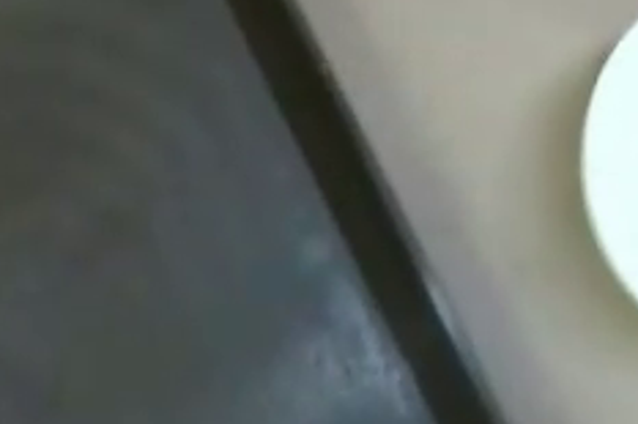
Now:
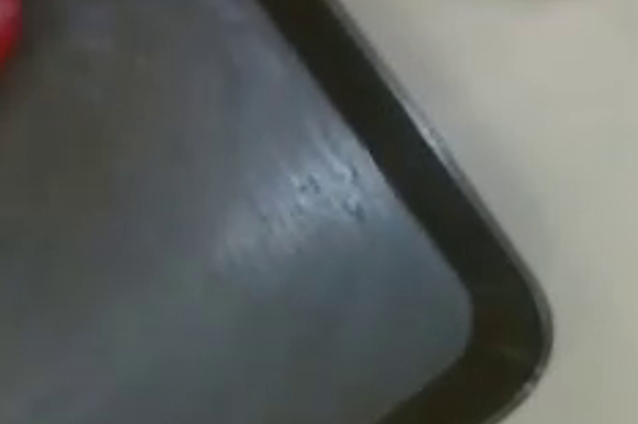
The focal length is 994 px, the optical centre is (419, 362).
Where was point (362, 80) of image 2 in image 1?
out of view
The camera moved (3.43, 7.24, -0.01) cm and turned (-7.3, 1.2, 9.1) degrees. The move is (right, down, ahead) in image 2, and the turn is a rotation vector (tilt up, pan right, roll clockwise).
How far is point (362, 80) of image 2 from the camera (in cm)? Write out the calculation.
Same point in image 1: out of view, so can't triangulate
Estimated depth ≈ 29.4 cm
